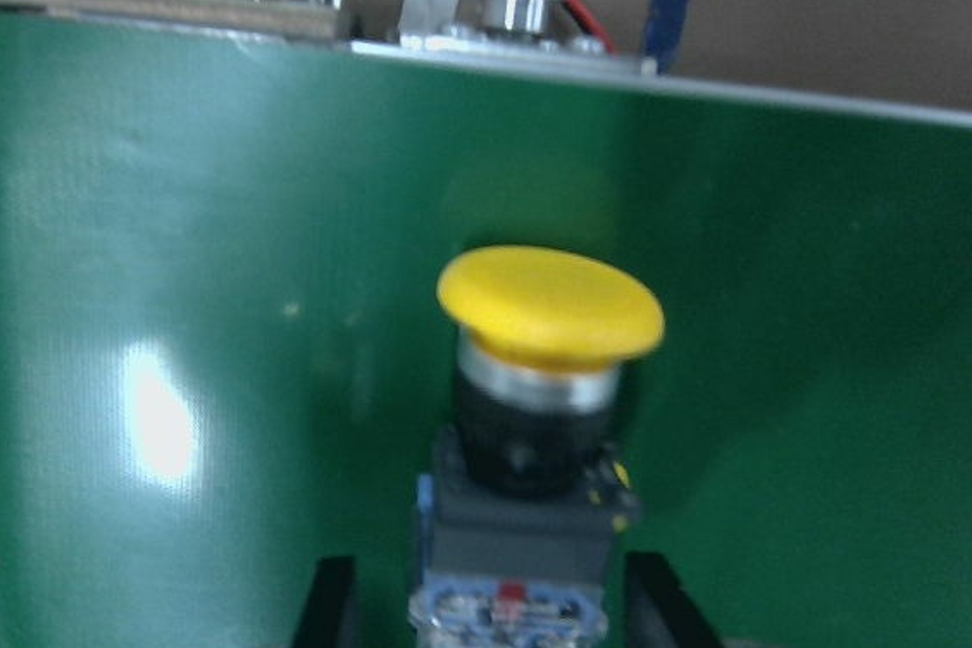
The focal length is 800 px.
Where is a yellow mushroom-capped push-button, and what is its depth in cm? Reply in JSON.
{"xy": [548, 309], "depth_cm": 13.6}
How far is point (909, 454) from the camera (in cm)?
16.6
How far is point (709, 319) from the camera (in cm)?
15.7
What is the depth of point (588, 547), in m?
0.148
